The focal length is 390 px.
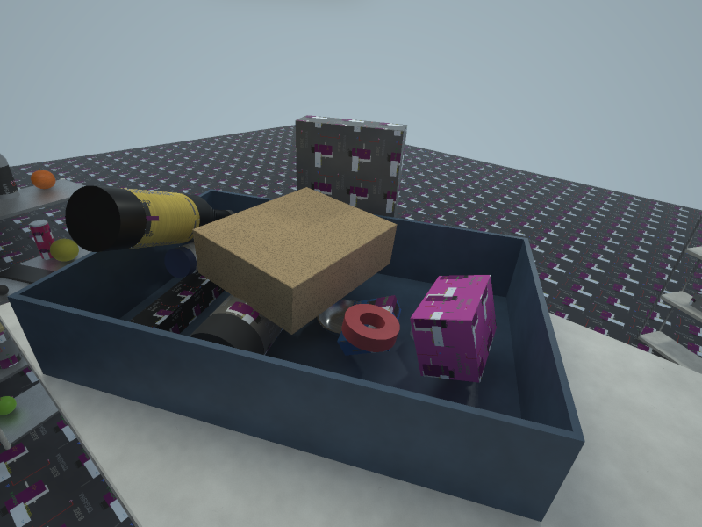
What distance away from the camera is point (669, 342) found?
193.8 centimetres

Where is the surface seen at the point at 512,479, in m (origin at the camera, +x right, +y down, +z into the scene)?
(0.148, 0.197, 0.356)

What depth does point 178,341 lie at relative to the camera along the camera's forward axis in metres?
0.393

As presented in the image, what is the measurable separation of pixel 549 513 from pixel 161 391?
427mm

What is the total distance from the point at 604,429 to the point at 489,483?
0.204m

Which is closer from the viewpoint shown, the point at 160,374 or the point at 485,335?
the point at 160,374

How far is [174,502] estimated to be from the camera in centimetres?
37.2

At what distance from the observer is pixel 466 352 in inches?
17.21

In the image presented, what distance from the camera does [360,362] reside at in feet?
1.778

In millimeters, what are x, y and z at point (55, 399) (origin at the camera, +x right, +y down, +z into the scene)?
(-356, 163, 468)

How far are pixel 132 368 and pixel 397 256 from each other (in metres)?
0.458

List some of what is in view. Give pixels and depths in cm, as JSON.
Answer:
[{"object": "box", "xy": [454, 328], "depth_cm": 43.2}, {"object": "bottle", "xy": [134, 218], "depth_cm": 45.8}]

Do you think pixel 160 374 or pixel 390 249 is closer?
pixel 160 374

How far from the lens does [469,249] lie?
2.231ft

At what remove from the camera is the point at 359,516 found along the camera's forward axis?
14.57 inches

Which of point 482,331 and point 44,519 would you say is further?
point 44,519

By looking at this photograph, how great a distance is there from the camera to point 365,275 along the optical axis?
56.5 cm

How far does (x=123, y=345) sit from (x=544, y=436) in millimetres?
424
